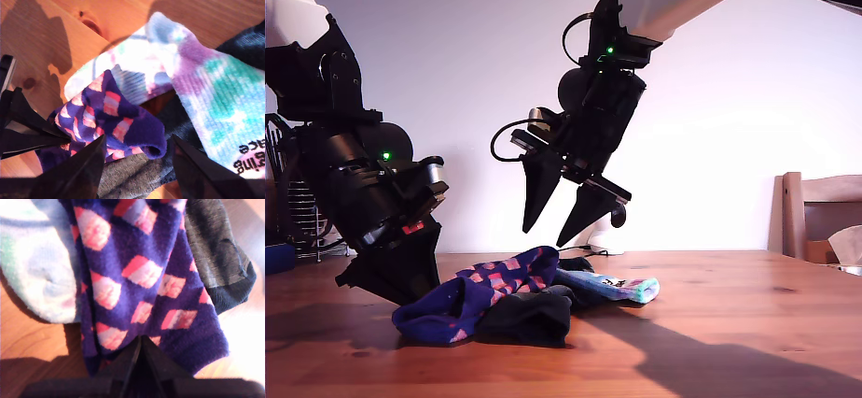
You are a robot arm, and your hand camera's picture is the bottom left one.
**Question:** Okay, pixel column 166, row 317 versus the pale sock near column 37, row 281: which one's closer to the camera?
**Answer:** The pale sock near column 37, row 281

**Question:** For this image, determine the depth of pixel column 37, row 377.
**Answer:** 111 mm

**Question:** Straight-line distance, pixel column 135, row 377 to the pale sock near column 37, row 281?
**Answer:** 73 mm

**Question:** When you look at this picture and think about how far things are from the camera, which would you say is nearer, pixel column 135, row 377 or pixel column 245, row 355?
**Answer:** Pixel column 135, row 377

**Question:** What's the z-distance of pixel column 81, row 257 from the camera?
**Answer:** 94 mm

